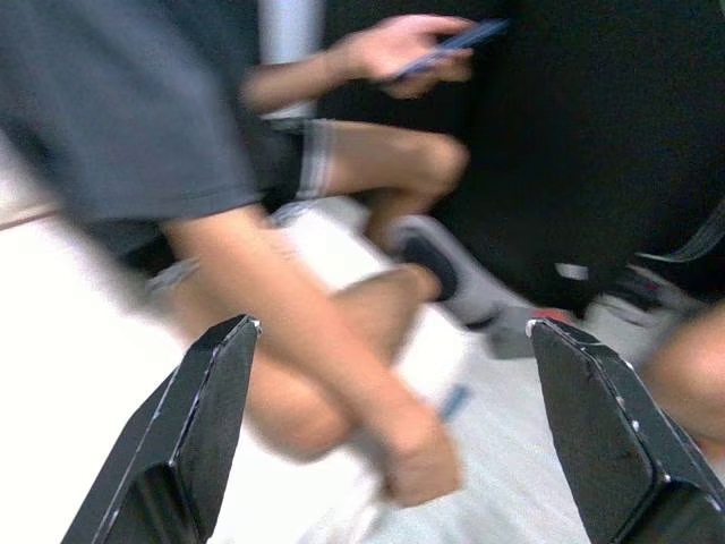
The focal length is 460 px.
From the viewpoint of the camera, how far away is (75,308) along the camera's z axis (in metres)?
0.545

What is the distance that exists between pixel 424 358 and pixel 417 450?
26.2cm

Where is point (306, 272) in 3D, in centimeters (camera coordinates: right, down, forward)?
(-5.5, 0.3, 41.2)

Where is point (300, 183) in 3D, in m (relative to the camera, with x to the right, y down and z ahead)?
(-0.117, -0.147, 0.795)

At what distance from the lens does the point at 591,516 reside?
8.0cm

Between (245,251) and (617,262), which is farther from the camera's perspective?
(617,262)

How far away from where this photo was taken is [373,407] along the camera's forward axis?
1.309 feet

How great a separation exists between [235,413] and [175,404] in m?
0.022

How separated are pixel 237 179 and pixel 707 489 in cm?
37.3

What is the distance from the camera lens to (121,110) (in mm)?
346

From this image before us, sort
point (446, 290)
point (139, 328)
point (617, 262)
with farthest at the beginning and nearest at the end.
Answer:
1. point (617, 262)
2. point (446, 290)
3. point (139, 328)

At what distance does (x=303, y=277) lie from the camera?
405mm

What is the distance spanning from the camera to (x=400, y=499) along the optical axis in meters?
0.451

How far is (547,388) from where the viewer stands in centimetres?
10.1

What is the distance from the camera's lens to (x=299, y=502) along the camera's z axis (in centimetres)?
44.6

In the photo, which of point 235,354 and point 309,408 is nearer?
point 235,354

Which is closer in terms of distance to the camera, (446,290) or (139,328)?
(139,328)

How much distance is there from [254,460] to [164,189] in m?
0.276

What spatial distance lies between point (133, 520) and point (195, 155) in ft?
1.115

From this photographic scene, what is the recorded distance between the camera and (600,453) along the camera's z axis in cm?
8.0

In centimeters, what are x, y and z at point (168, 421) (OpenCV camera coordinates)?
(-3.2, 2.4, 7.3)

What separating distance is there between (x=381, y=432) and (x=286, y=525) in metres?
0.134

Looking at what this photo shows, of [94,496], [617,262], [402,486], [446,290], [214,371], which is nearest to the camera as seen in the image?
[94,496]
